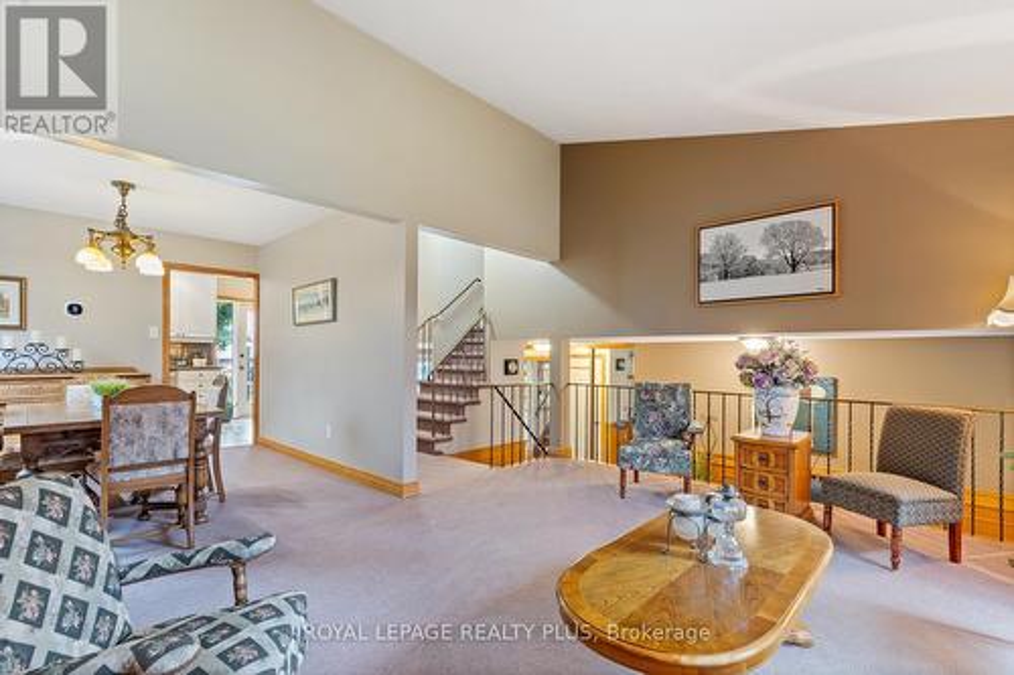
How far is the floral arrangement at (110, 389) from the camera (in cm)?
344.5
